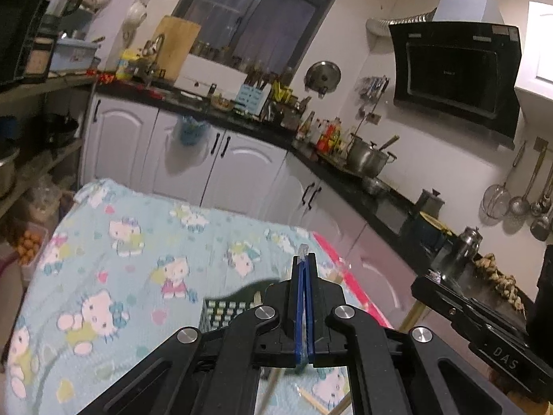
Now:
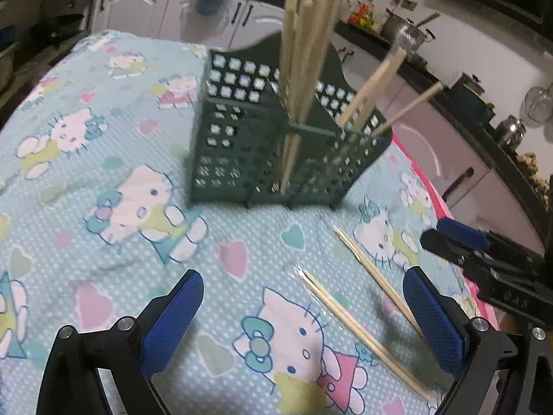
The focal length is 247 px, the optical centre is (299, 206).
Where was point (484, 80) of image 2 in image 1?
[443, 191]
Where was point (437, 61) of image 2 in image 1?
[400, 177]
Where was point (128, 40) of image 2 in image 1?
[123, 198]
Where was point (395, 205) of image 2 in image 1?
hidden
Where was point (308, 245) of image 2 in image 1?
[280, 403]
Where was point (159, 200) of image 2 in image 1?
hidden
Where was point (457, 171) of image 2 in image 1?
[411, 303]
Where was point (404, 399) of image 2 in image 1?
out of view
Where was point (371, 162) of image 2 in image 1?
hidden
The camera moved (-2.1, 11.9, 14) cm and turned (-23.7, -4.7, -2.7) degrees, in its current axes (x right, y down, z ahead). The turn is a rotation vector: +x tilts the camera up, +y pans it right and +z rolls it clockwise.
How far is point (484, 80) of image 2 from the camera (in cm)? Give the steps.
In image 1: (443, 191)
Lens distortion: too large to triangulate
Depth by eye: about 82.6 cm
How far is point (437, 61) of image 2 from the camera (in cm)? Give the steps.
In image 1: (400, 177)
Lens distortion: too large to triangulate
Depth by eye: about 105.2 cm
